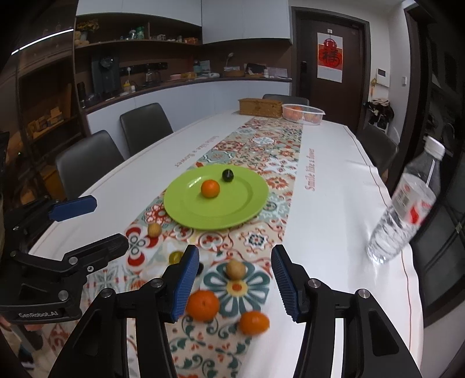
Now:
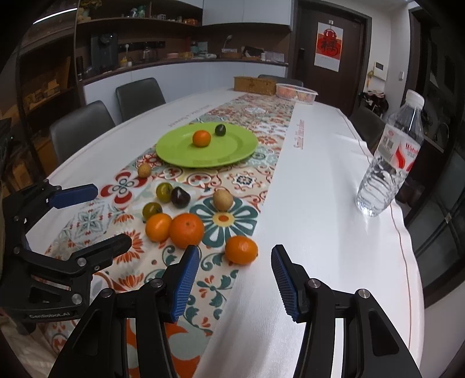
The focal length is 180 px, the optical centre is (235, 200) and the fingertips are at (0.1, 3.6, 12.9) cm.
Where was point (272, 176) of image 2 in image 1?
[284, 232]
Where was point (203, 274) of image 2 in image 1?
[220, 342]
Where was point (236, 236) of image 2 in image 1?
[250, 311]
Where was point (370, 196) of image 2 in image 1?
[382, 241]
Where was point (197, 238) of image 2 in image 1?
[213, 311]
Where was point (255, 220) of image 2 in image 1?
[267, 287]
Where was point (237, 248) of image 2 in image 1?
[251, 322]
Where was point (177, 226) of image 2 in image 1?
[193, 302]
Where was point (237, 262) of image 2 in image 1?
[250, 332]
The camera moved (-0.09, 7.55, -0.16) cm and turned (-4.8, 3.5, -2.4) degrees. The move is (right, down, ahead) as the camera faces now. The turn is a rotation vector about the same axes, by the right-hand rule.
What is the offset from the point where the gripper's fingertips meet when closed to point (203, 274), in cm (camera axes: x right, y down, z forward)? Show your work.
In image 1: (220, 342)
Lens distortion: too large to triangulate
Estimated depth ~ 17.8 cm
Right of the camera ~ -3.4 cm
Down from the camera ~ 8.0 cm
Offset = (right, down, depth) - fingertips = (-3.4, 8.0, 17.8) - (0.1, 3.6, 12.9) = (-3.5, 4.4, 4.9) cm
Between the fingers? no
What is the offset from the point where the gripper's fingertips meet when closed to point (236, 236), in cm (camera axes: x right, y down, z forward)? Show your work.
In image 1: (250, 311)
Lens distortion: too large to triangulate
Estimated depth ~ 18.8 cm
Right of the camera = (x - centre x) * depth / focal length = (236 - 235) * 18.8 / 180 = 0.1 cm
Down from the camera = (y - centre y) * depth / focal length = (236 - 200) * 18.8 / 180 = 3.8 cm
Offset = (right, down, depth) - fingertips = (0.1, 3.8, 18.8) - (0.1, 3.6, 12.9) = (0.0, 0.2, 5.9) cm
Between the fingers? no
